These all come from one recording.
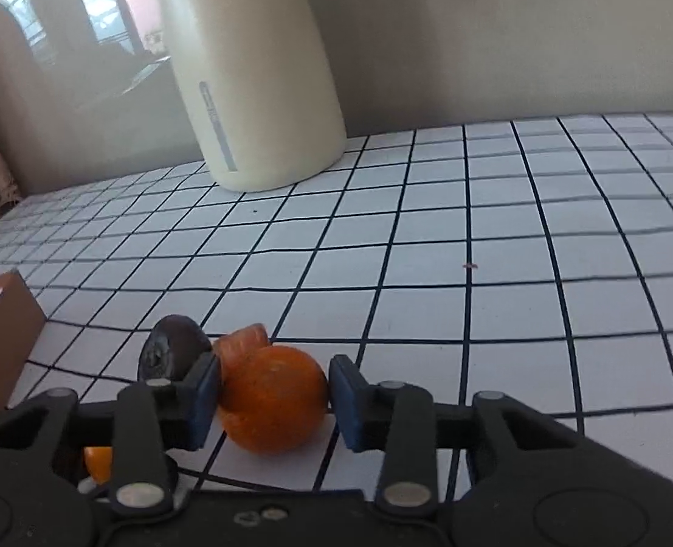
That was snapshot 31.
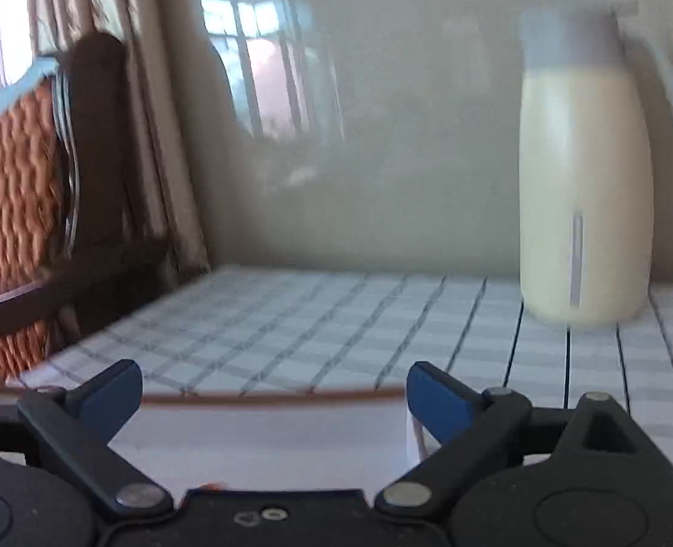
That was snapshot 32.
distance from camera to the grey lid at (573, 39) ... 29.3 centimetres
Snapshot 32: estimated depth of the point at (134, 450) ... 26.9 centimetres
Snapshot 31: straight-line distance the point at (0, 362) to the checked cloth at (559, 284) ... 32.1 centimetres
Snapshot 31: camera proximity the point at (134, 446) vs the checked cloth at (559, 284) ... the point at (134, 446)
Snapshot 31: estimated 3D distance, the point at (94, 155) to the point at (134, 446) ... 63.3 centimetres
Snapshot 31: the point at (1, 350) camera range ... 22.4 centimetres
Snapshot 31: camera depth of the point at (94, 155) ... 57.6 centimetres
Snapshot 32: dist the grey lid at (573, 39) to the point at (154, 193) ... 60.7 centimetres
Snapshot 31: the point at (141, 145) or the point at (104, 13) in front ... the point at (104, 13)
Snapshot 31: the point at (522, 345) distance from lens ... 18.5 centimetres
